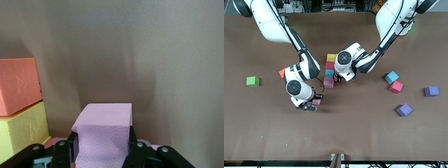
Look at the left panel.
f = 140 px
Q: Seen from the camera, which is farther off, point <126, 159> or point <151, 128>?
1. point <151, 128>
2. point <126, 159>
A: 1
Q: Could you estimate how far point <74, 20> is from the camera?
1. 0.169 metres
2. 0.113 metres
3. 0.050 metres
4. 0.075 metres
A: 1
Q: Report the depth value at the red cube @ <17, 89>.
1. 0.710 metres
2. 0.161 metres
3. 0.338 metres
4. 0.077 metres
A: 2
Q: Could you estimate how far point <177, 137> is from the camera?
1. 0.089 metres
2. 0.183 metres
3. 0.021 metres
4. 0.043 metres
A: 2
